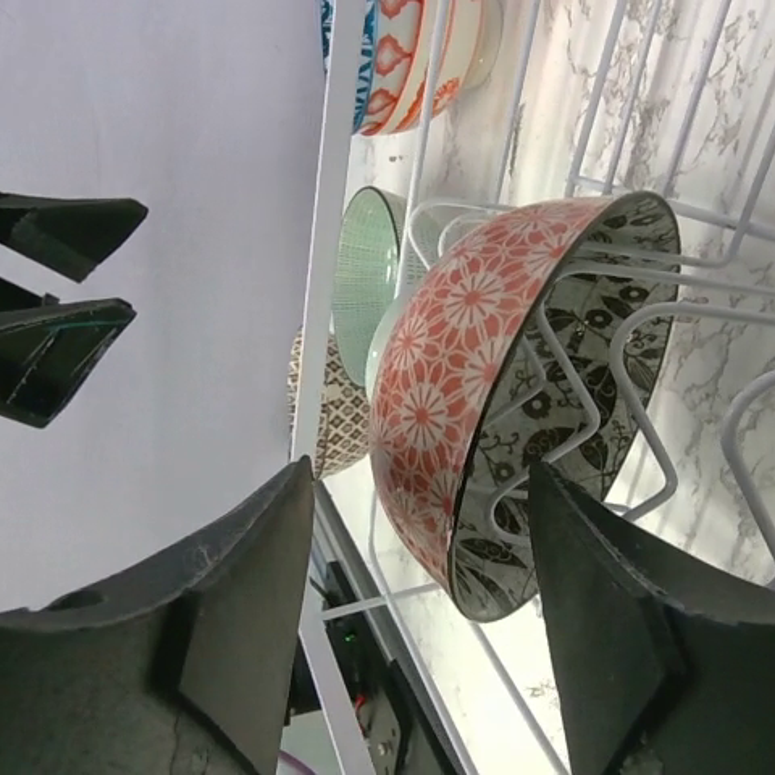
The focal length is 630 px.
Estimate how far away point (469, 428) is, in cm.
11.5
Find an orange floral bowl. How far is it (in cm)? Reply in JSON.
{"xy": [444, 443], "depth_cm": 11.9}
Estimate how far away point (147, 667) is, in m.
0.061
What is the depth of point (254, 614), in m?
0.096
